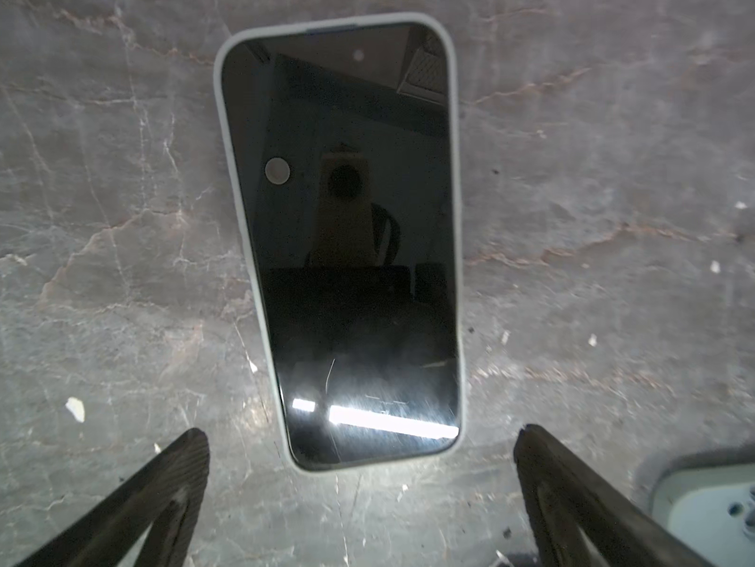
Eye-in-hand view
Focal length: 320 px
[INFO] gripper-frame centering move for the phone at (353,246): left: 2 millimeters, up: 45 millimeters
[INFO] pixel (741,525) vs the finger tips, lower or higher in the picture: lower
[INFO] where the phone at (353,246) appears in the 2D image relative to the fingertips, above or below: above
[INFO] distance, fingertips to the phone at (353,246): 61 millimeters
